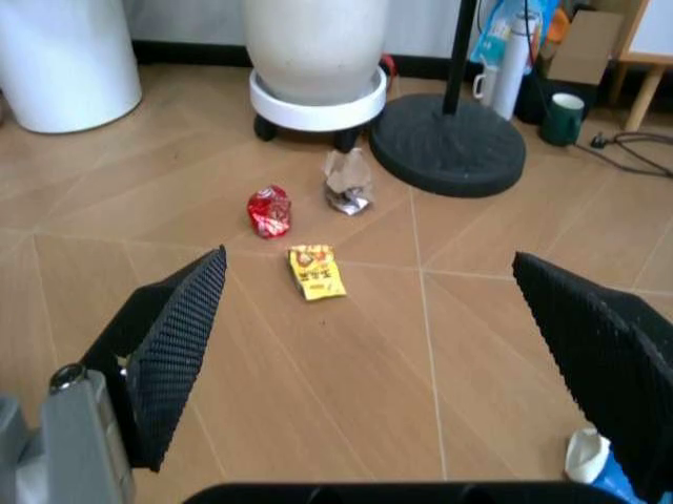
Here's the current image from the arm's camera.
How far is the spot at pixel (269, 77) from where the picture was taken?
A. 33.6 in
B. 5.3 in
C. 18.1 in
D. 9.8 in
A.
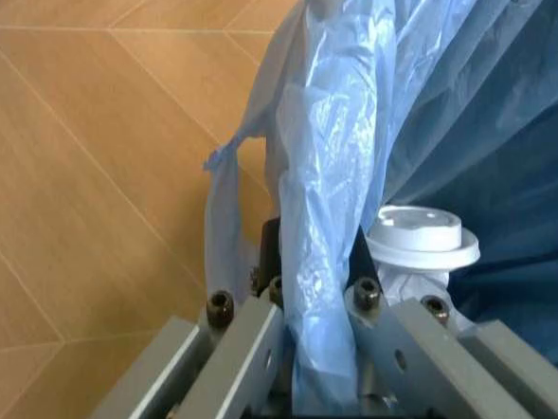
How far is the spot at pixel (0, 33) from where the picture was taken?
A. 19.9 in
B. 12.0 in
A.
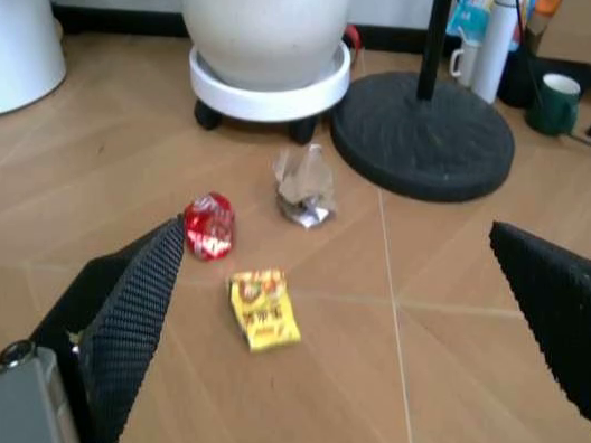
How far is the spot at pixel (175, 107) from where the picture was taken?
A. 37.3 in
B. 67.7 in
A.
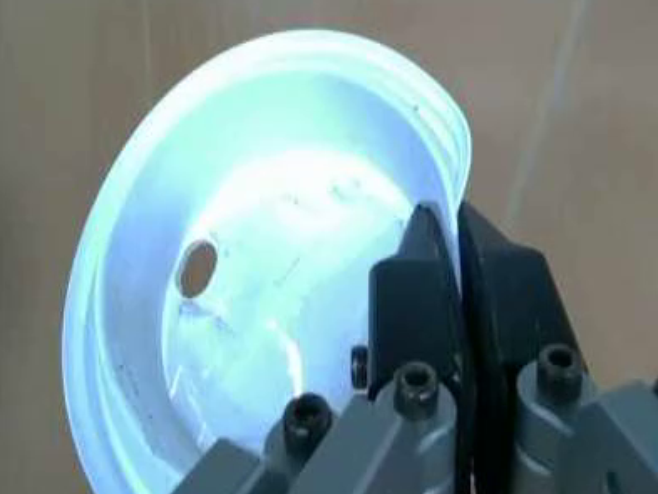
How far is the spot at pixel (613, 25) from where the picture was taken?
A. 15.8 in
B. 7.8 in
A.
